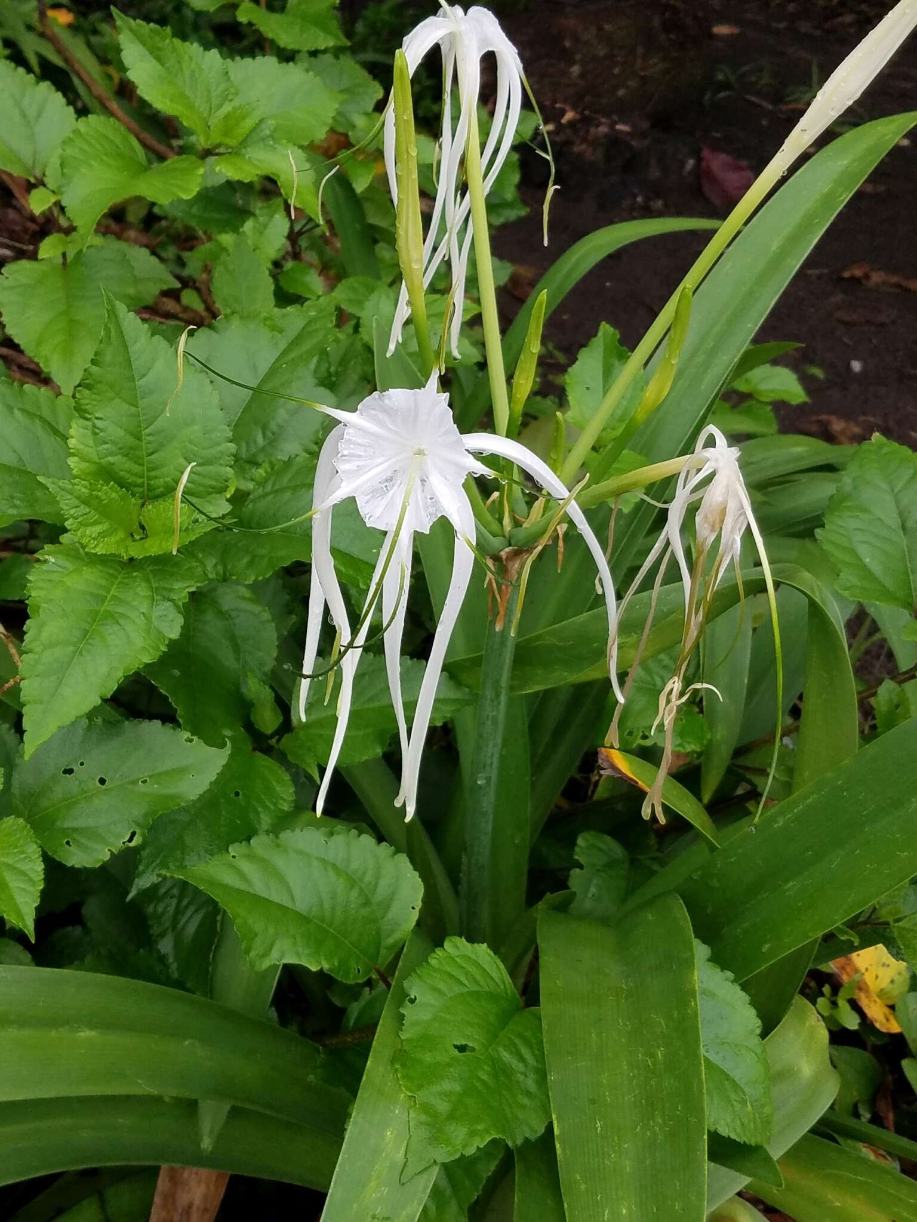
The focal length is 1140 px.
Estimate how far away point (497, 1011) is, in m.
0.648
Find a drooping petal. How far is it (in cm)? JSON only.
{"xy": [439, 653], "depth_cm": 44.0}
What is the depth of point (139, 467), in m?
0.667
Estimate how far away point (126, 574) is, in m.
0.648
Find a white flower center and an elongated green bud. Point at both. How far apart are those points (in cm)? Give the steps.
White flower center: pixel (403, 459), depth ≈ 41.9 cm
Elongated green bud: pixel (410, 207), depth ≈ 45.2 cm
Gap across the image ≈ 10.4 cm
Depth gap = 45.2 − 41.9 = 3.3 cm
Straight-line distance = √(gap across the image² + depth gap²) = √(10.4² + 3.3²) = 10.9 cm
